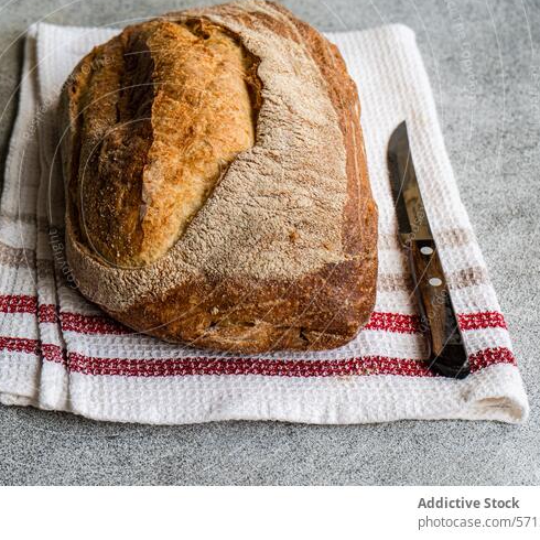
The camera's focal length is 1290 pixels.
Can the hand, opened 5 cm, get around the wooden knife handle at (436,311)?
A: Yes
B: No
A
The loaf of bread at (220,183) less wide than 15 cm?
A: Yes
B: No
B
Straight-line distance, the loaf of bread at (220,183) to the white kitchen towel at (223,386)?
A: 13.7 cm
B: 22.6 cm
A
